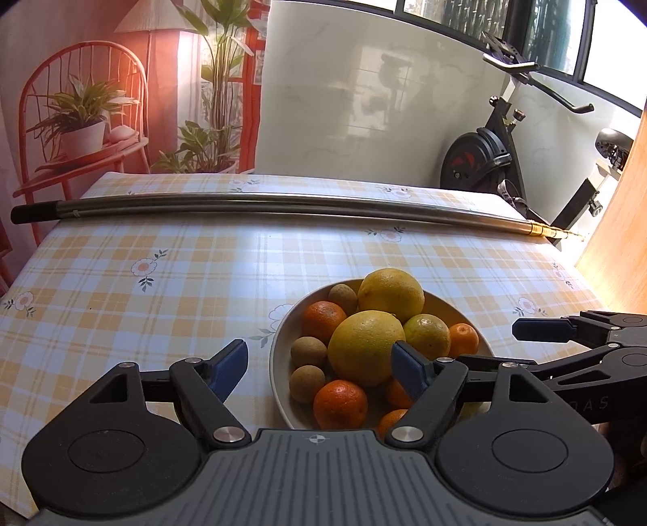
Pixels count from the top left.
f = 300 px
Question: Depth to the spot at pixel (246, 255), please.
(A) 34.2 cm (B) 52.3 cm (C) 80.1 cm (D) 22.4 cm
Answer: A

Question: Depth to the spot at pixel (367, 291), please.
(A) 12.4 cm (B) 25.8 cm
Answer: B

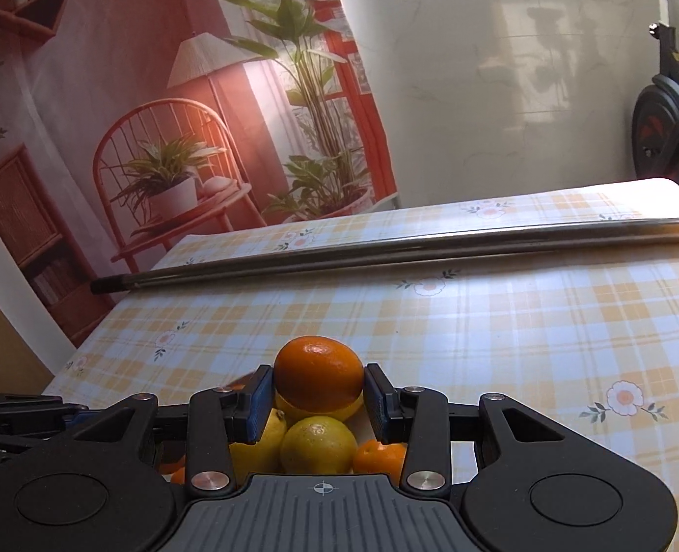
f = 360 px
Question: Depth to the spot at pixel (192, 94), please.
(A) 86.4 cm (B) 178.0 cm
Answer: A

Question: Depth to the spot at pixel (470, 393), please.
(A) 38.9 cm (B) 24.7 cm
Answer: B

